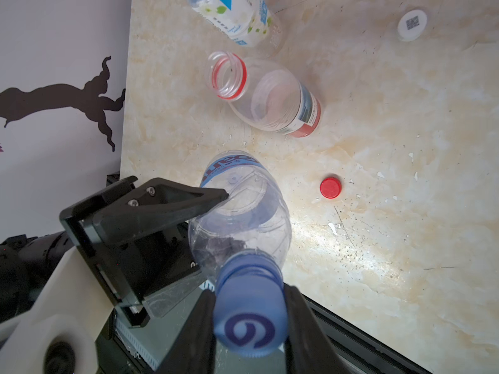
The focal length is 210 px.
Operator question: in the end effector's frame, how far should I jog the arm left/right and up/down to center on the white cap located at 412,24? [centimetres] Right 20.4 centimetres, up 13.4 centimetres.
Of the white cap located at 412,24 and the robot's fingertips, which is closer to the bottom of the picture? The robot's fingertips.
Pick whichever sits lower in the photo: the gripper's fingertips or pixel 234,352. Pixel 234,352.
